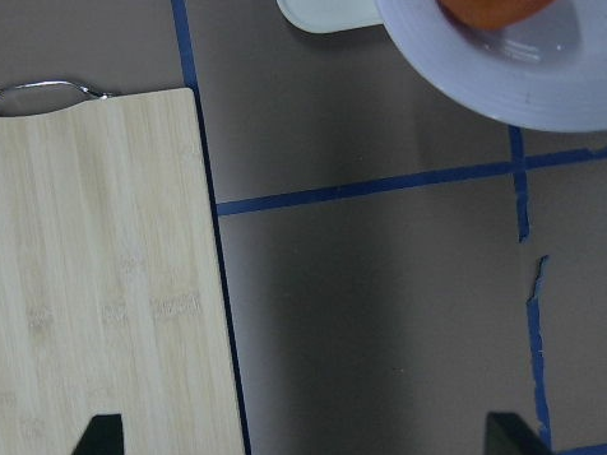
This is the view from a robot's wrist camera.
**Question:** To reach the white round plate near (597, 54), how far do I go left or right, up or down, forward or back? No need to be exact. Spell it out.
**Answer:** Twenty-one centimetres to the right, fourteen centimetres up, twenty-four centimetres forward.

